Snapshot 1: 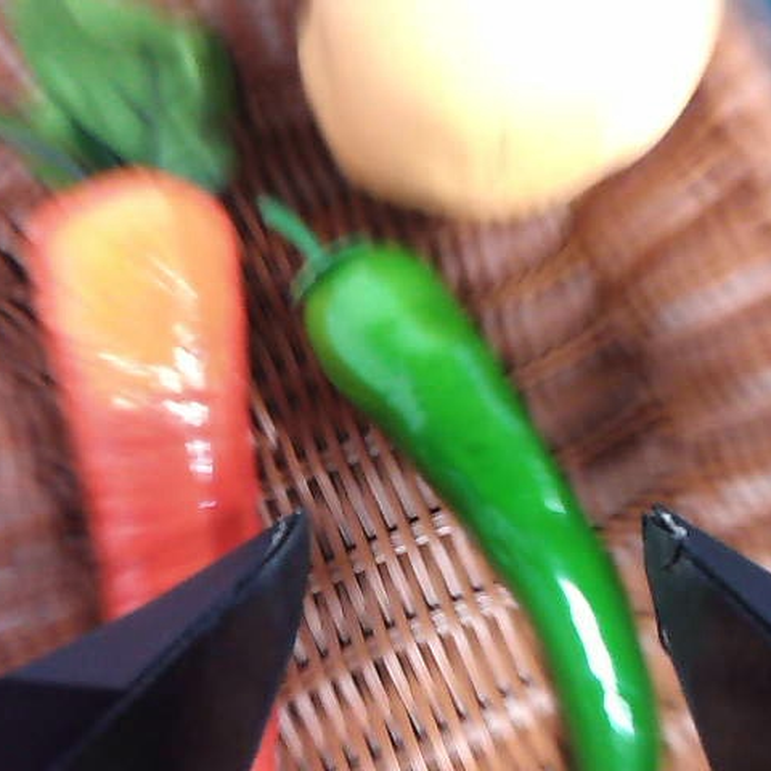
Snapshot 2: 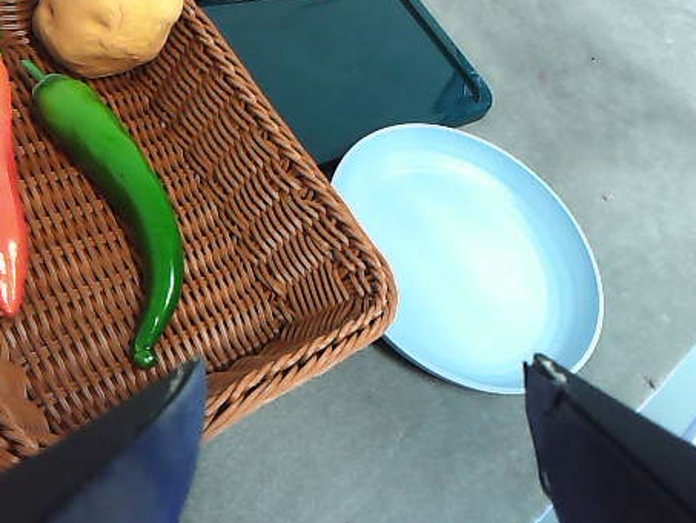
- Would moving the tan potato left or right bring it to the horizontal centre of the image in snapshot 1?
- Left
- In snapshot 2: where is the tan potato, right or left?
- Left
